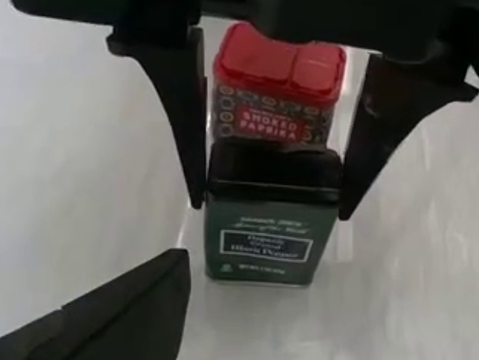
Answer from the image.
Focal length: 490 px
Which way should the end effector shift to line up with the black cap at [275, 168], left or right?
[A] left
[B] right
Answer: [A]
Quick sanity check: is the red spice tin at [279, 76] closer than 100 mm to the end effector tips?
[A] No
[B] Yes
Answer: [A]
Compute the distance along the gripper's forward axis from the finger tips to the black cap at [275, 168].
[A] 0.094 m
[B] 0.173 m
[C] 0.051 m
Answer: [A]
